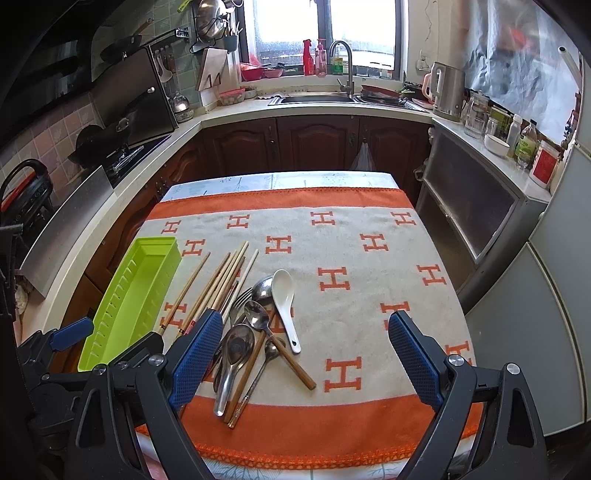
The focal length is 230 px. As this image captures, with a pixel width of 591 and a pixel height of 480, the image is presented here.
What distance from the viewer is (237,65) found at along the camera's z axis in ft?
3.335

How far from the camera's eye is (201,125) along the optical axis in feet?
2.704

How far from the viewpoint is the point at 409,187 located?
3.591 feet

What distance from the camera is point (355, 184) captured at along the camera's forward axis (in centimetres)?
54.6

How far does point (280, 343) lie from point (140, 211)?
0.567 metres

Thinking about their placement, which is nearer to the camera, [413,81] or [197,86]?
[197,86]

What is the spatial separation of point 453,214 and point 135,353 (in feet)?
3.339

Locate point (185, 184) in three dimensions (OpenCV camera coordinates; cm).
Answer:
(-37.1, -21.1, 60.3)

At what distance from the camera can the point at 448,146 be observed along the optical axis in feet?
2.441

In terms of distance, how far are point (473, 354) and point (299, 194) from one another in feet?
1.565

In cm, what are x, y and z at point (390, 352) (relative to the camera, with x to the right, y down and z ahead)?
(11.3, 13.2, 26.7)

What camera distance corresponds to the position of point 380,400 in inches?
8.83

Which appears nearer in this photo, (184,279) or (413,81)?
(184,279)

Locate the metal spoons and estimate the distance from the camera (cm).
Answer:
(240,347), 26.8 cm

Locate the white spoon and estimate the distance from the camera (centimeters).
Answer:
(284, 302), 32.6 centimeters

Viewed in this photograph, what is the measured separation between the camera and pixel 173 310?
1.035 feet

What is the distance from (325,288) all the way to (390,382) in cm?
17.1

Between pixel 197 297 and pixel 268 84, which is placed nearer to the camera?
pixel 197 297

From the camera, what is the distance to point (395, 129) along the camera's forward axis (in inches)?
34.34
